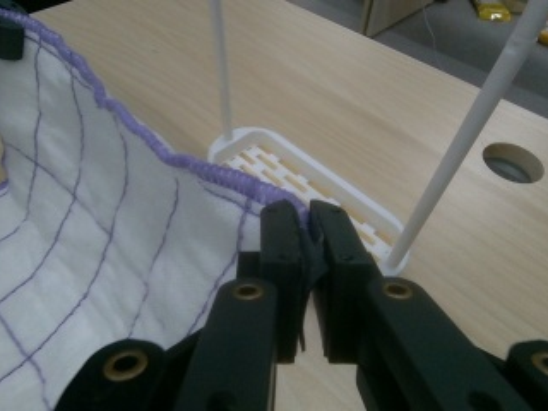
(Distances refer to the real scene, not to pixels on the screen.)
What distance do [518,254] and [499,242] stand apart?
1.4 cm

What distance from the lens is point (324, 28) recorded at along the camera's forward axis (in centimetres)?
46.3

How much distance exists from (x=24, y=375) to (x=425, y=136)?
1.144 ft

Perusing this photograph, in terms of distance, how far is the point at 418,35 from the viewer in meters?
1.730

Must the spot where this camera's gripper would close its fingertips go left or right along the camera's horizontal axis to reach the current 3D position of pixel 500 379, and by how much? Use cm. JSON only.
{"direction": "right", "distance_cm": 2.4}

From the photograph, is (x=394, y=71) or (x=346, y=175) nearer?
(x=346, y=175)

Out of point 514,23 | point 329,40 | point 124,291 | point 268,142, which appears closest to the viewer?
point 124,291

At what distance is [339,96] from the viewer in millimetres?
375

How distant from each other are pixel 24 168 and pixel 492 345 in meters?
0.326

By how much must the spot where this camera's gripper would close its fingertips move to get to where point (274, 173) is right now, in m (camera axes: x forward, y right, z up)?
(0.177, -0.005, 0.031)

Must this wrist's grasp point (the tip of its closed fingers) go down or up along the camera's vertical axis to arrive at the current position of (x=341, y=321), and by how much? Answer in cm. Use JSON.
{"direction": "down", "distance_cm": 1.7}

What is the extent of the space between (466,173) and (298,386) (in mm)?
222

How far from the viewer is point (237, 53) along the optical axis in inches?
16.52

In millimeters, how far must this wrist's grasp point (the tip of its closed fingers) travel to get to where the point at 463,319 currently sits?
177

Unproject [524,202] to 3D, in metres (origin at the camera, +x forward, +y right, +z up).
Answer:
(0.295, 0.196, 0.002)

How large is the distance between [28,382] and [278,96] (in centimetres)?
30.3

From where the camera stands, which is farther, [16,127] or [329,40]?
[329,40]

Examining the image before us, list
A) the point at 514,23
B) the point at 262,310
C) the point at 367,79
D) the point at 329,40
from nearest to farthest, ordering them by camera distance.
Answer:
the point at 262,310, the point at 367,79, the point at 329,40, the point at 514,23

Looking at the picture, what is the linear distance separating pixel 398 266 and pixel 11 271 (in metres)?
0.249

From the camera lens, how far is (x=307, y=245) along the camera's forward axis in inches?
3.51

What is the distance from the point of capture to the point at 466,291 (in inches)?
9.68

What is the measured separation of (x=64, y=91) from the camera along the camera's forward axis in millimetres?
214

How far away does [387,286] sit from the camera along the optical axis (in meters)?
0.070

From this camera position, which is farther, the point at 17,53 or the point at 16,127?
the point at 16,127

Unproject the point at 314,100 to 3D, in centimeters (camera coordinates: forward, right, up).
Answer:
(37.0, 4.0, 10.5)

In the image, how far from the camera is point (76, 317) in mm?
221

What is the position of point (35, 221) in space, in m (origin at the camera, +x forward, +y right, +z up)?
(0.258, -0.169, -0.011)
